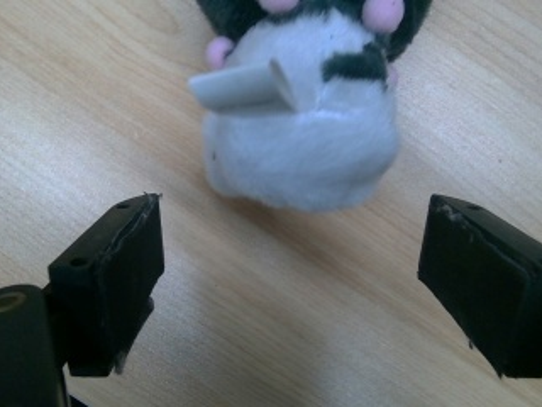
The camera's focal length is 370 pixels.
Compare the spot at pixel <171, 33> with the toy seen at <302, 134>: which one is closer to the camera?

The toy seen at <302, 134> sits closer.

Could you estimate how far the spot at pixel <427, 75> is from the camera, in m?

Its depth is about 0.134 metres.

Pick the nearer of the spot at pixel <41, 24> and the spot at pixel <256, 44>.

The spot at pixel <256, 44>, it seems.

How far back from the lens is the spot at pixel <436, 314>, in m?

Roughly 0.137 metres from the viewpoint.

